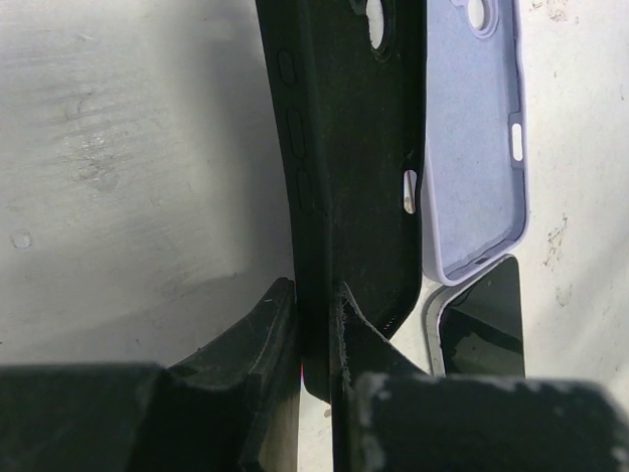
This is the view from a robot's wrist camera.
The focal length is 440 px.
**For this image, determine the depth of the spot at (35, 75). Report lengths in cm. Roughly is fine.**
11 cm

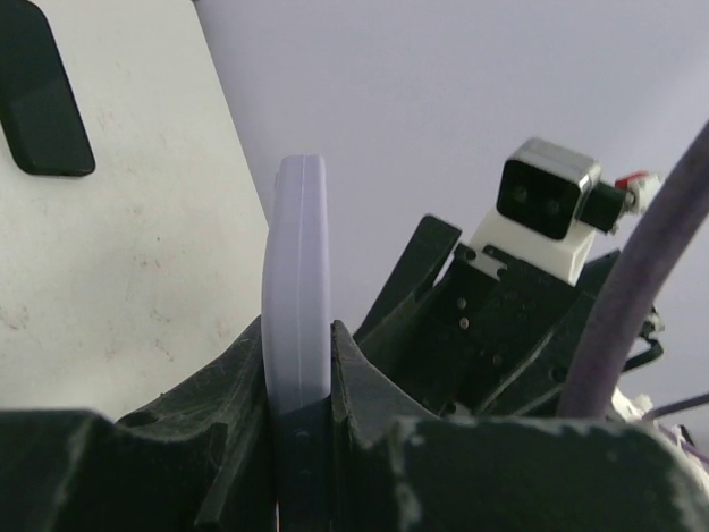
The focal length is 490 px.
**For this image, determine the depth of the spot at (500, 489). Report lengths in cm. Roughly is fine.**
3 cm

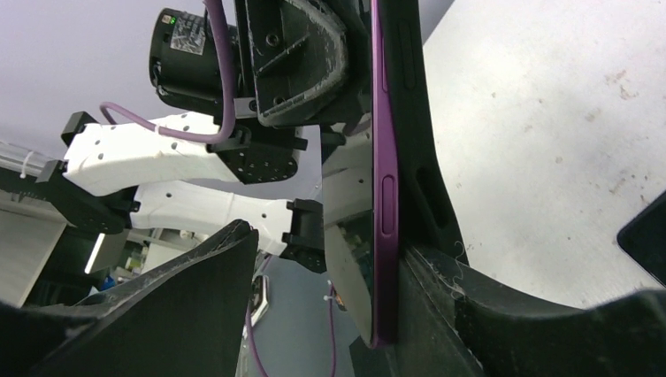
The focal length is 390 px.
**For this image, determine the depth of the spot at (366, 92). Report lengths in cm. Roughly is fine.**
12 cm

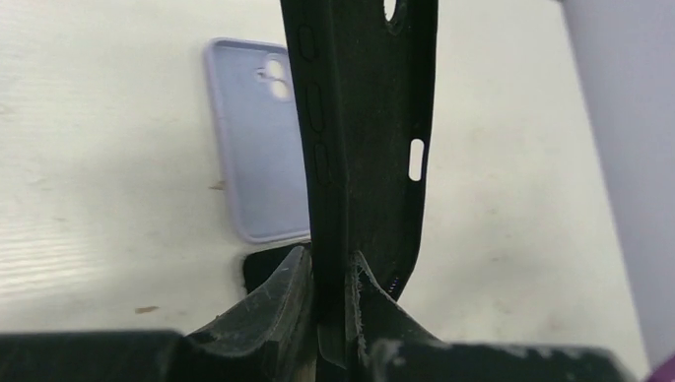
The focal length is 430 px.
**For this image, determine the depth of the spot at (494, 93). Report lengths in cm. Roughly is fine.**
54 cm

